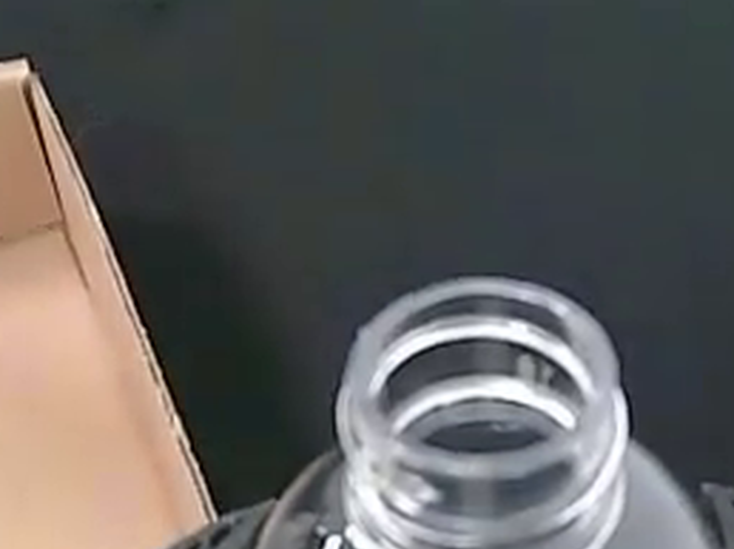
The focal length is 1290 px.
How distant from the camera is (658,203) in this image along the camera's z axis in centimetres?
31.8

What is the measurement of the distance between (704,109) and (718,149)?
13 mm

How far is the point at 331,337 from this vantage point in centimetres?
30.3

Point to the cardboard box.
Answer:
(109, 246)

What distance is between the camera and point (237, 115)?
1.108 feet

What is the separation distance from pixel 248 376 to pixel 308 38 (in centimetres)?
10.2

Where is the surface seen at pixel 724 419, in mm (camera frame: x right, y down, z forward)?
(81, 33, 287)

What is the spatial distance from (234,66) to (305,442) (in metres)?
0.11

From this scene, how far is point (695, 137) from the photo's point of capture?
32.8 cm

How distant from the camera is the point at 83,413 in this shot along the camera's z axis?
0.958 ft

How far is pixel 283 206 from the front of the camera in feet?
1.05

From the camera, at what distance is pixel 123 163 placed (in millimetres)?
331

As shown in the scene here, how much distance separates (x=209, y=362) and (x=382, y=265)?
47 mm

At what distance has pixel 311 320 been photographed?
305 mm

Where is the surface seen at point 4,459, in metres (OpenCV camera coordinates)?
(-0.076, 0.039, 0.286)
